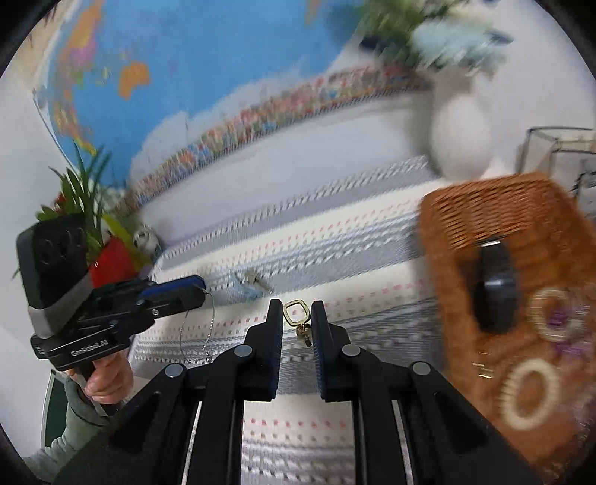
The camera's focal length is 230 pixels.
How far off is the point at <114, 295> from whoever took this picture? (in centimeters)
15.3 centimetres

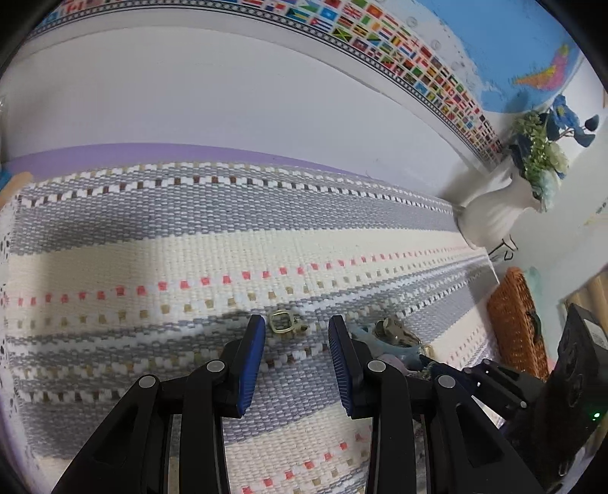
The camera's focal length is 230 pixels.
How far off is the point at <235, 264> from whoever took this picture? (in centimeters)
14.0 centimetres

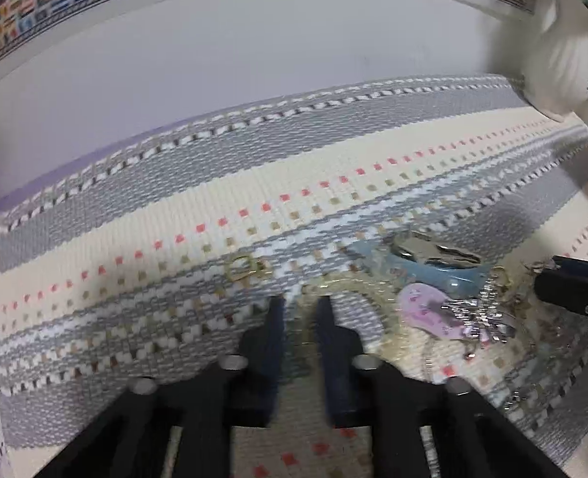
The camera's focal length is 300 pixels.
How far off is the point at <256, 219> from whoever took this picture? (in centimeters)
16.0 centimetres

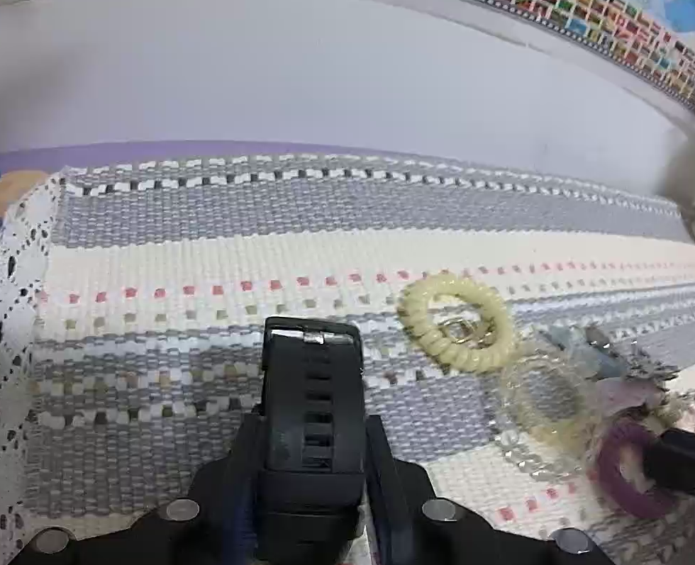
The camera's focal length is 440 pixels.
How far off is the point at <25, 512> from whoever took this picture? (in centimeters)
10.0 centimetres

